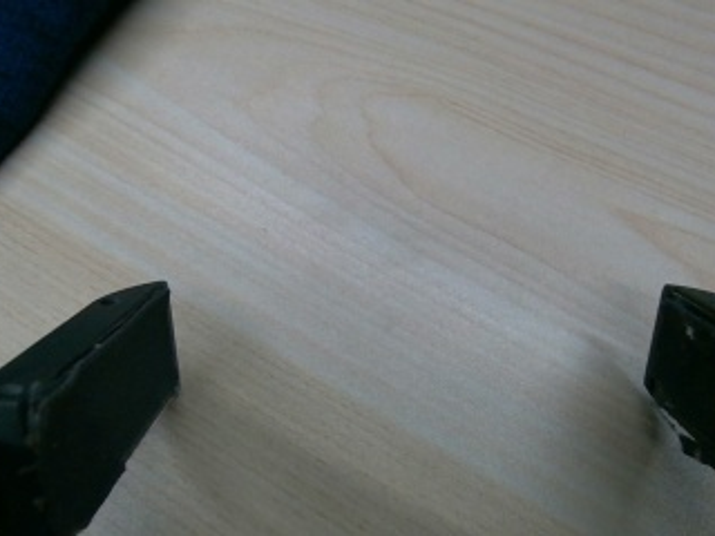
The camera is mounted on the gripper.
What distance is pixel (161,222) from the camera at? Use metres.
Somewhere near 0.116 m.

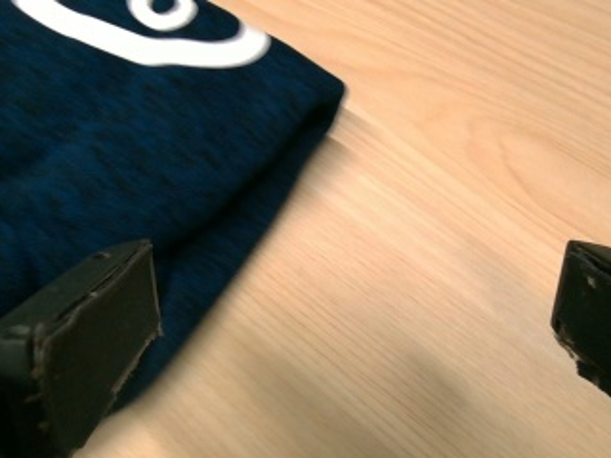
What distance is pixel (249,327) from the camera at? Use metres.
Somewhere near 0.136 m.

